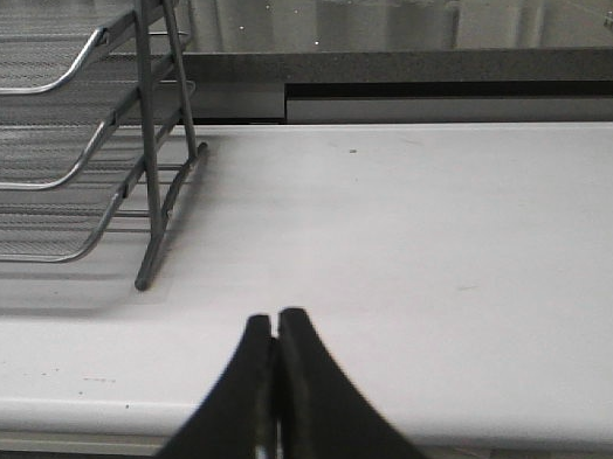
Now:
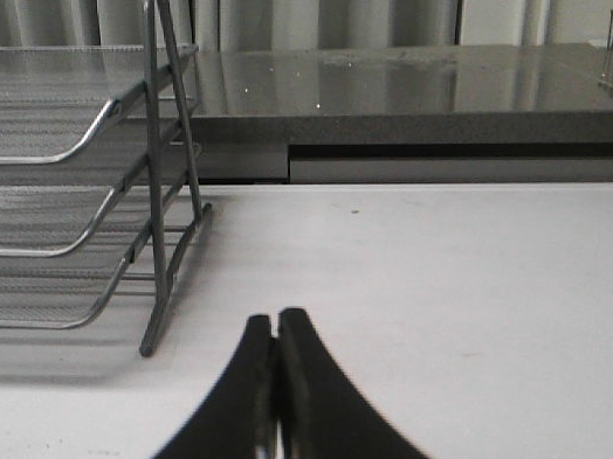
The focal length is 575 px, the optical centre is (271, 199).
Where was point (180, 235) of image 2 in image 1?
[175, 173]
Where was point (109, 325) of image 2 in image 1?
[104, 260]
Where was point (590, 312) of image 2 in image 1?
[585, 247]
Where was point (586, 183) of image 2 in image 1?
[587, 123]
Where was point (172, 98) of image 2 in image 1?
[164, 33]
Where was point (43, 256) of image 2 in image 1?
[33, 189]
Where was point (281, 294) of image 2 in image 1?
[278, 232]
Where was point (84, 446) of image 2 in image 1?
[81, 374]
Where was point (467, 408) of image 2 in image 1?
[459, 338]
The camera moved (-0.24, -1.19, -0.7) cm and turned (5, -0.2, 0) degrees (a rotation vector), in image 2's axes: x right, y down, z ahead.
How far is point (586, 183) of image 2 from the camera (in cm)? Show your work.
Same point in image 1: (587, 123)
Lens distortion: small
Without the rotation = (587, 123) rotated by (-5, 0.2, 0) degrees = (587, 174)
Disparity in y = 174 − 183 = -9 px, too small to triangulate
Estimated depth ≈ 72.3 cm
